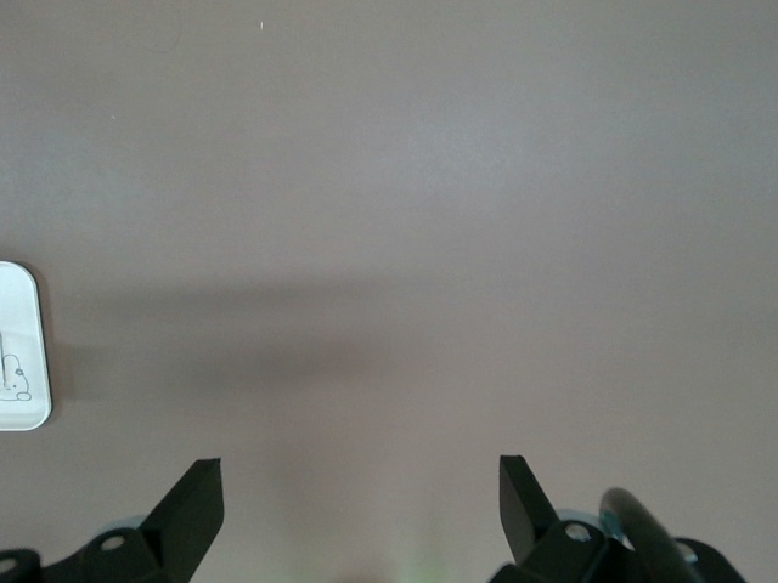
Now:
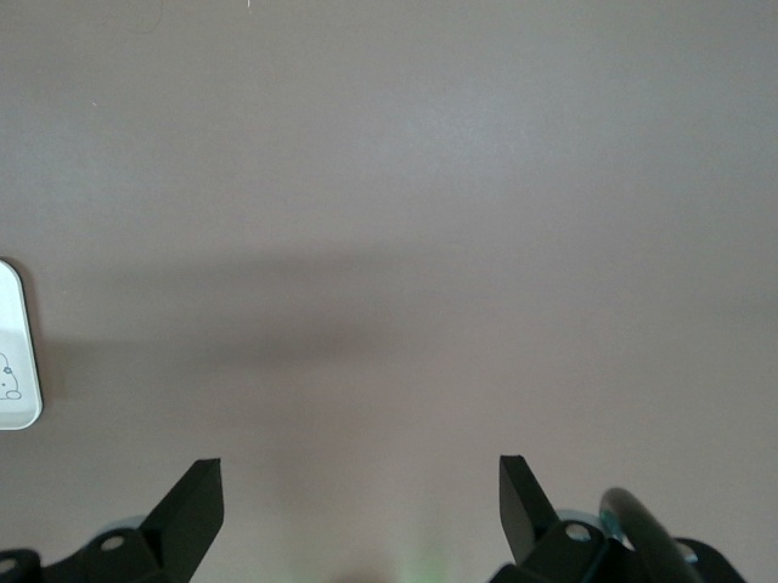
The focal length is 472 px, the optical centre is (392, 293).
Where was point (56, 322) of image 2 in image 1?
[68, 325]
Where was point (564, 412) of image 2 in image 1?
[559, 414]
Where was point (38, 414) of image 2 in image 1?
[47, 416]
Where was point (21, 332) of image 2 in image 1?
[34, 335]
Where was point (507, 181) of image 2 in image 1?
[503, 192]
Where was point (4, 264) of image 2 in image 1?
[22, 268]
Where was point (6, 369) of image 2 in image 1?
[18, 371]
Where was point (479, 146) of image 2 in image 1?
[476, 159]
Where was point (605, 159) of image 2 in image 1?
[595, 172]
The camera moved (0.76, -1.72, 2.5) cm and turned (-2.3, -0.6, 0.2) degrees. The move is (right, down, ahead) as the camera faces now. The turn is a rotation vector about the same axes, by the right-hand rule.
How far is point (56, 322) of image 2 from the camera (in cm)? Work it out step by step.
In image 1: (68, 325)
Lens distortion: small
With the camera's turn undone = (68, 325) rotated by (2.3, 0.6, -0.2) degrees = (76, 307)
Shift in x = 76 - 56 = 20 px
Pixels from centre = 76 - 392 = -316 px
Depth = (focal length · move right - pixels from centre · move ahead) / shift = (472 · 0.76 - (-316) · 2.5) / 20 = (358.72 - (-790)) / 20 = 1148.72 / 20 = 57.4 cm
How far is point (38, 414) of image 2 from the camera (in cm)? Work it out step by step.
In image 1: (47, 416)
Lens distortion: small
With the camera's turn undone = (47, 416) rotated by (2.3, 0.6, -0.2) degrees = (58, 396)
Shift in x = 58 - 38 = 20 px
Pixels from centre = 58 - 392 = -334 px
Depth = (focal length · move right - pixels from centre · move ahead) / shift = (472 · 0.76 - (-334) · 2.5) / 20 = (358.72 - (-835)) / 20 = 1193.72 / 20 = 59.7 cm
